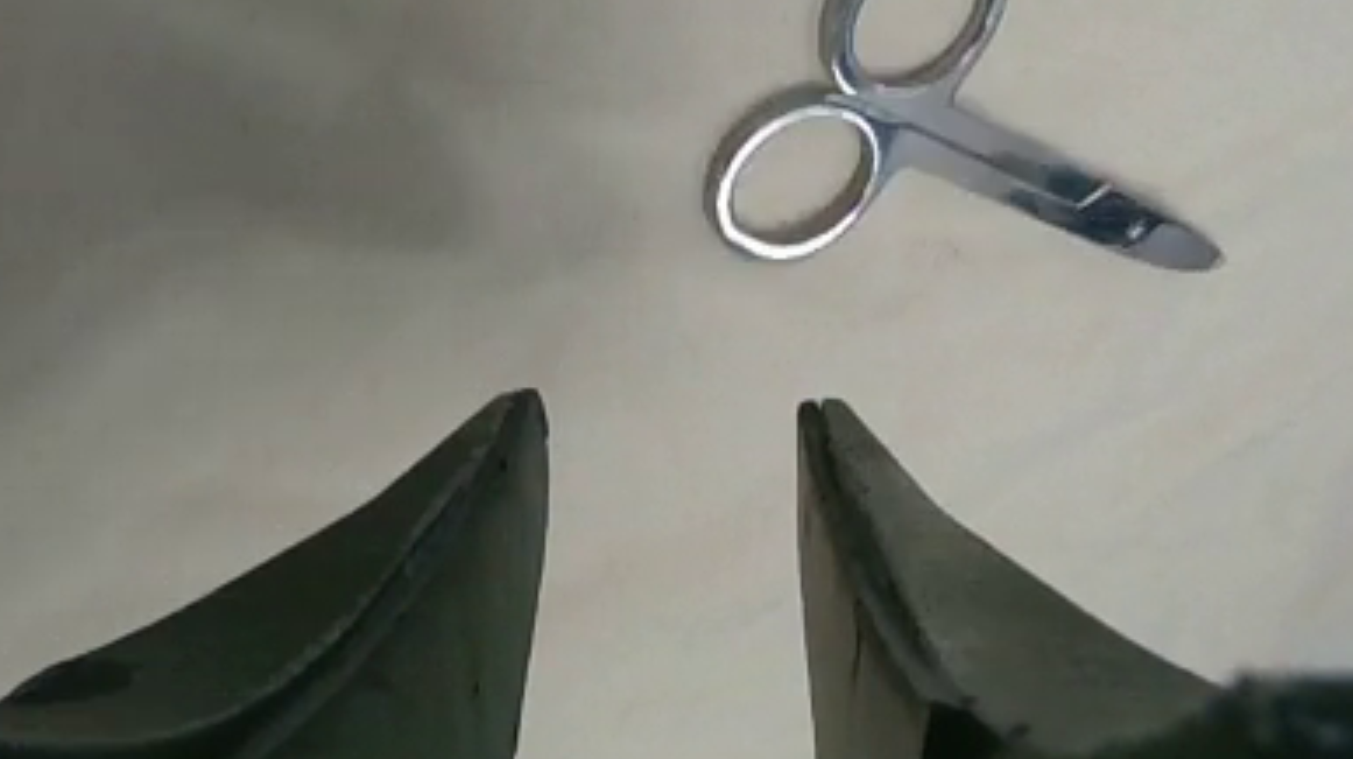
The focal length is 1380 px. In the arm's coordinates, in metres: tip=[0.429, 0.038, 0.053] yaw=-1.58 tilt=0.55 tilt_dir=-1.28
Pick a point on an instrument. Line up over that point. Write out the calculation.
Instrument: at (907, 117)
Spot straight below the gripper: (546, 238)
Error right in the picture ≈ 0.054 m
Error up in the picture ≈ 0.000 m
Picture right, in the arm's axes = (cos(yaw), sin(yaw)) = (cos(-1.58), sin(-1.58)) = (-0.009, -1.000)
Picture up, in the arm's axes = (-sin(yaw), cos(yaw)) = (1.000, -0.009)
Move = error right · picture right + error up · picture up = 0.054 · (-0.009, -1.000) + 0.000 · (1.000, -0.009) = (0.000, -0.054) m
Target = tip + move = (0.429, 0.038) + (0.000, -0.054) = (0.429, -0.016) m
Length of the move = √(0.000² + (-0.054)²) = 0.054 m
Lined up to begin with (within 0.02 m)? 0.054 ≥ 0.02, so no
